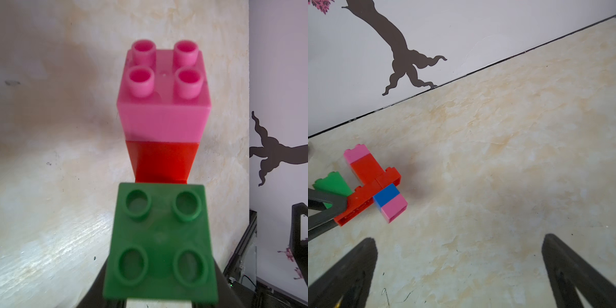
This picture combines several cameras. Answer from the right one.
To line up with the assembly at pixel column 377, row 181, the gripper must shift left.
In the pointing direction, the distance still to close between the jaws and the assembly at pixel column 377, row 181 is 0.142 metres.
